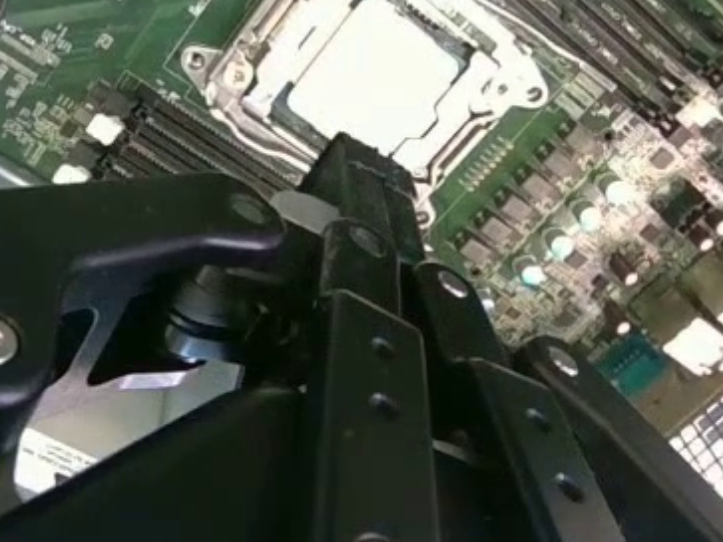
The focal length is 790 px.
[request] Who is nearer to the camera, the spot at column 592, row 266 or the spot at column 299, row 379?
[reply] The spot at column 299, row 379.
[request] Camera-to-spot at column 660, row 198 range?
[reply] 11.4 inches.
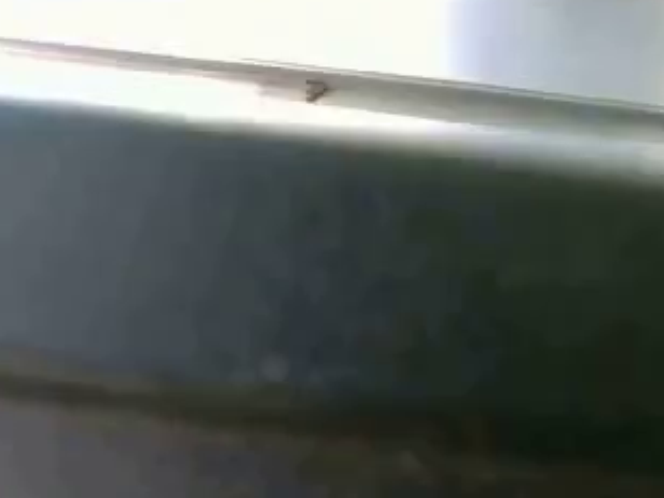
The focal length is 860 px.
[request] Camera-to-spot at column 524, row 102 range?
[reply] 8.5 inches.
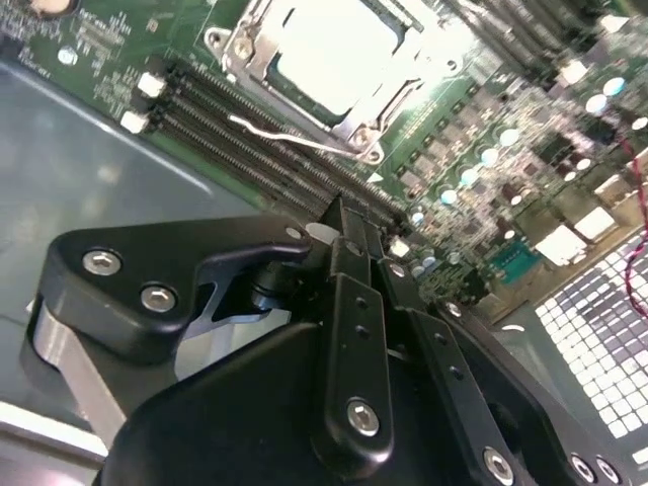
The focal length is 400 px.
[request] Camera-to-spot at column 583, row 44 range?
[reply] 6.7 inches.
